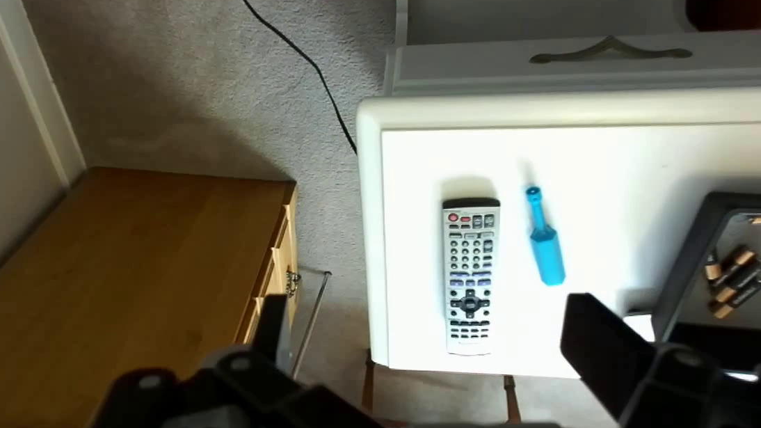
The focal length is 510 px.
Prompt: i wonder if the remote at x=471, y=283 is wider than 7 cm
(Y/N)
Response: N

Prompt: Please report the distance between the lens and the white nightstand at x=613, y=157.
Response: 41.5 cm

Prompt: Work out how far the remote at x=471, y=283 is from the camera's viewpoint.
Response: 49.6 cm

